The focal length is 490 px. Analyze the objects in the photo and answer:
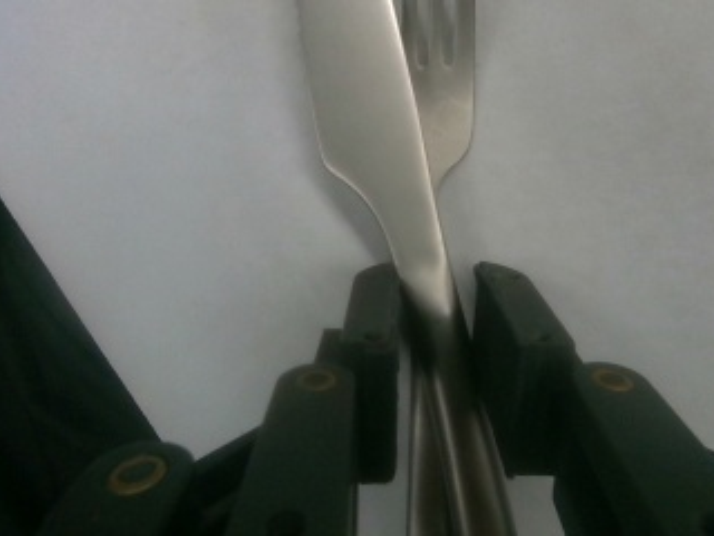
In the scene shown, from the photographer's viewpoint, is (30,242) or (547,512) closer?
(547,512)

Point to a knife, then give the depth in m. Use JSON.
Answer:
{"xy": [375, 146], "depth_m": 0.090}

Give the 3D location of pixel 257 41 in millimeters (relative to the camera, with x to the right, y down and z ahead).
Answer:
(-24, -54, 118)

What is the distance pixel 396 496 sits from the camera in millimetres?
92

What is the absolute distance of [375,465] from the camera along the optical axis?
73 mm

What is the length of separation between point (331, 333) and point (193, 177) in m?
0.059

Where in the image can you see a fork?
(436,77)

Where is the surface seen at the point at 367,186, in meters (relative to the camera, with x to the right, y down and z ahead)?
(0.002, -0.015, 0.091)

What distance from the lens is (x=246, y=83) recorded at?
11.8 cm

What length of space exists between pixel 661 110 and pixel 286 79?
89 mm

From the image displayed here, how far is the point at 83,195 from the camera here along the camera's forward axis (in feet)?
0.400

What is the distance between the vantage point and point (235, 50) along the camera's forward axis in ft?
0.389

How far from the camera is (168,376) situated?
119mm

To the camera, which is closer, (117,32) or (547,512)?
(547,512)

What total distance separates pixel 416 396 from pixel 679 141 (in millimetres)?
85

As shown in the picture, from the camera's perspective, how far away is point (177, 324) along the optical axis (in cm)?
11.9

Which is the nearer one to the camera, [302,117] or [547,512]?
[547,512]

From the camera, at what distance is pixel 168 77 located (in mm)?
120

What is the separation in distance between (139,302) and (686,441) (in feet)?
0.369
